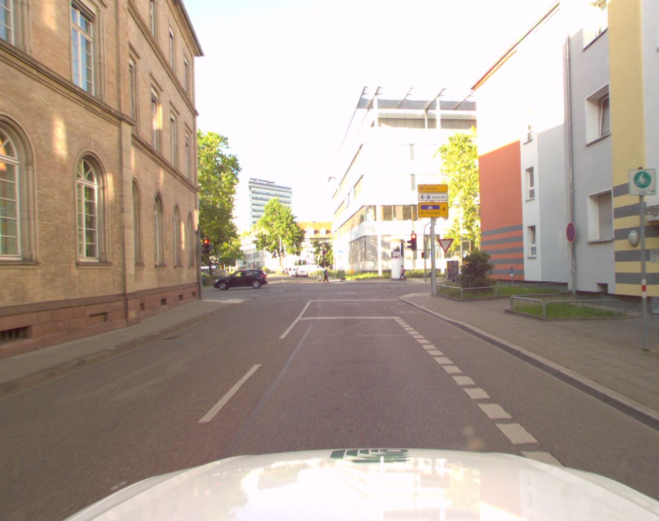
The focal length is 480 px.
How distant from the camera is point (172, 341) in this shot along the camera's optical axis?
11.9 meters

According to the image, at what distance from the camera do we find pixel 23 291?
10135mm

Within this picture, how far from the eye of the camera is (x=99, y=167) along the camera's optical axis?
13.1 m

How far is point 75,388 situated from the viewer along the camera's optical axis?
23.2 feet

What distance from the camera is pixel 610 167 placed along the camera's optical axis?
478 inches

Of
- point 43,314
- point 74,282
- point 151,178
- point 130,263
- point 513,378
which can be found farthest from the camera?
point 151,178

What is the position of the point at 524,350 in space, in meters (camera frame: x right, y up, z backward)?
(3.40, -1.54, -7.99)

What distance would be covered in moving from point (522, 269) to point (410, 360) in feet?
58.6

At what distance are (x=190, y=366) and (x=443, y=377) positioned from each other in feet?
14.0

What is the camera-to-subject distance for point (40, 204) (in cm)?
1071

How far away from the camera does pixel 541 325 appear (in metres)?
10.5

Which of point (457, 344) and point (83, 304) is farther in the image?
point (83, 304)

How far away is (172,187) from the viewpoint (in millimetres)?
21412

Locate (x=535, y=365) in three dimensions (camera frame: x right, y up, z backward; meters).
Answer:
(3.27, -1.64, -7.28)

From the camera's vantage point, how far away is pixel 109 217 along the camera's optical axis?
13408 mm

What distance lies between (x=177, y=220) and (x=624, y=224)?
18176 mm

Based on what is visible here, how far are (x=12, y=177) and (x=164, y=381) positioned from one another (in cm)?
638

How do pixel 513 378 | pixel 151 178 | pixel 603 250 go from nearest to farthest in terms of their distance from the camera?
pixel 513 378, pixel 603 250, pixel 151 178

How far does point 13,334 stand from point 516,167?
72.0 ft

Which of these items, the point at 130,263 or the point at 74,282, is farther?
the point at 130,263

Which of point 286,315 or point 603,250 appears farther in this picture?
point 286,315

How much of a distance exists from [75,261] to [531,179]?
65.0 ft

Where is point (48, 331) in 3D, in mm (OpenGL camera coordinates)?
(-5971, -1506, -10668)
